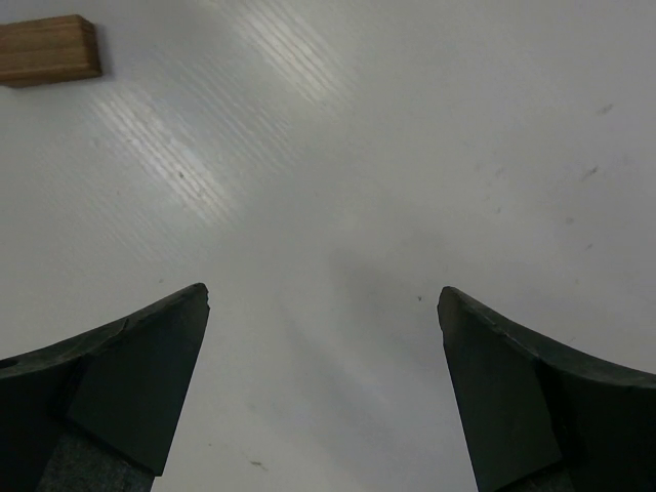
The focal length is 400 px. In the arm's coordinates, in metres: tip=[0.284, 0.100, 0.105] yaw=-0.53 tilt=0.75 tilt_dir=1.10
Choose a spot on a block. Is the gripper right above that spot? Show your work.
Block: at (53, 50)
Where the gripper would land: (337, 254)
Gap right in the picture ~ -0.156 m
Gap up in the picture ~ 0.115 m
Picture right, in the arm's axes = (cos(yaw), sin(yaw)) = (cos(-0.53), sin(-0.53)) = (0.863, -0.506)
Picture up, in the arm's axes = (-sin(yaw), cos(yaw)) = (0.506, 0.863)
Move = gap right * picture right + gap up * picture up = -0.156 * (0.863, -0.506) + 0.115 * (0.506, 0.863) = (-0.076, 0.178) m
Target = tip + move = (0.284, 0.100) + (-0.076, 0.178) = (0.208, 0.278) m
Distance to move = sqrt((-0.076)**2 + 0.178**2) = 0.194 m
Lined up (within 0.02 m)? 0.194 >= 0.02, so no
